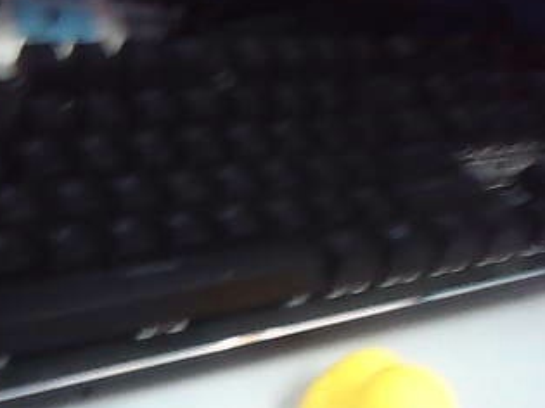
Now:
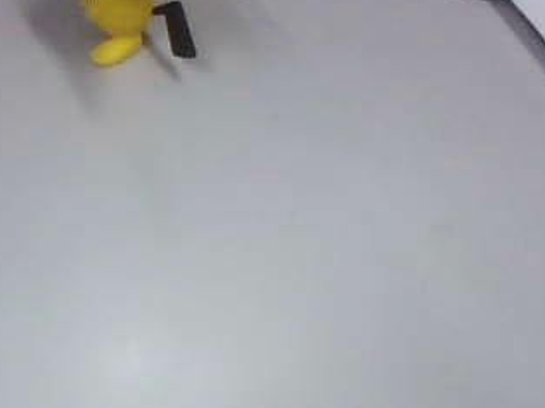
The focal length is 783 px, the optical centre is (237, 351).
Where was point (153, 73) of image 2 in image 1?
out of view
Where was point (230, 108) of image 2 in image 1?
out of view
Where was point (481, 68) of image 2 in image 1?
out of view
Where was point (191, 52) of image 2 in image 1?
out of view
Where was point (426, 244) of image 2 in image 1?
out of view
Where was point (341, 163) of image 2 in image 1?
out of view
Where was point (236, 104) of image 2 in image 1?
out of view
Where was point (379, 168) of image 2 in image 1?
out of view
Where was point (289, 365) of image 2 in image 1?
out of view
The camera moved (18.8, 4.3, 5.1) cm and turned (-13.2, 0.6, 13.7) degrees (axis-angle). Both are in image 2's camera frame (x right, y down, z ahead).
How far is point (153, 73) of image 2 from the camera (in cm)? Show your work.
Match in image 1: out of view, so can't triangulate
Depth by eye ≈ 22.3 cm
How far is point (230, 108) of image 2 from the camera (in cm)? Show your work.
Match in image 1: out of view, so can't triangulate
Depth by eye ≈ 21.9 cm
